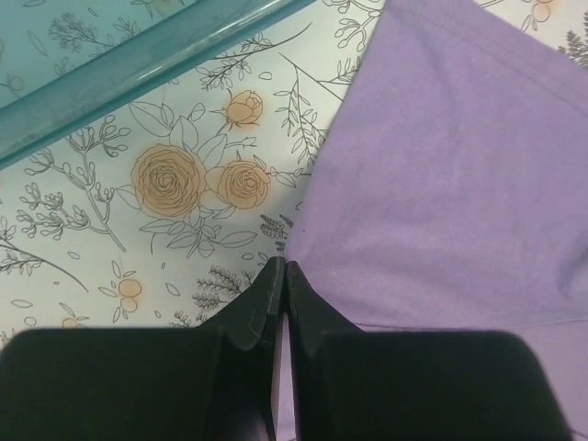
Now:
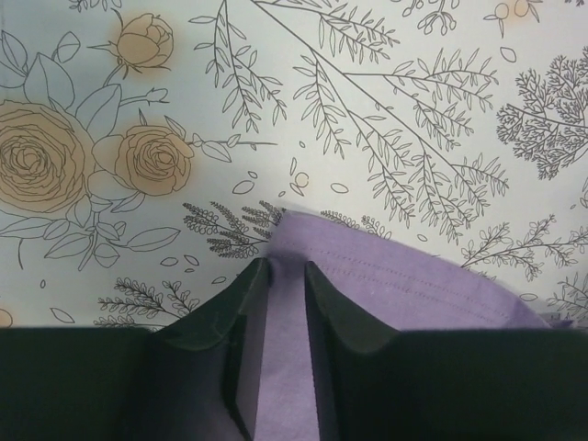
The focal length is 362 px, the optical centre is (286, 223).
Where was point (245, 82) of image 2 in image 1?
[308, 133]
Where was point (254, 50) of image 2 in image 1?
[315, 112]
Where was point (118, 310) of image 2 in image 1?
[209, 289]
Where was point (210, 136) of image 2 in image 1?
[282, 169]
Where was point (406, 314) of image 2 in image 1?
[429, 315]
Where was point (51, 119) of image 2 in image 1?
[182, 156]
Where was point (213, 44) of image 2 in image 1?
[288, 108]
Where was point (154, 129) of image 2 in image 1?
[245, 163]
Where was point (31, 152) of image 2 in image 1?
[168, 177]
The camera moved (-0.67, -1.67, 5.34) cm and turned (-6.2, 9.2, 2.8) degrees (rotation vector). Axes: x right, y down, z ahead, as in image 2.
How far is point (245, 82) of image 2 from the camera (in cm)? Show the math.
Same point in image 1: (308, 133)
Lens distortion: small
Corrected for the turn = (308, 133) rotated by (6.2, -9.2, -2.8) degrees = (244, 90)
Shift in y = 90 - 82 = 8 px, too small to triangulate
Depth ~ 13.1 cm
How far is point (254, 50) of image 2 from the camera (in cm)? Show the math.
Same point in image 1: (315, 112)
Lens distortion: small
Corrected for the turn = (315, 112) rotated by (6.2, -9.2, -2.8) degrees = (250, 67)
Shift in y = 67 - 50 = 17 px
Pixels from centre = 67 - 223 = -156 px
Depth = (focal length * move down - pixels from centre * move ahead) / shift = (362 * (-1.67) - (-156) * 5.34) / 17 = (-604.54 - (-833.04)) / 17 = 228.5 / 17 = 13.4 cm
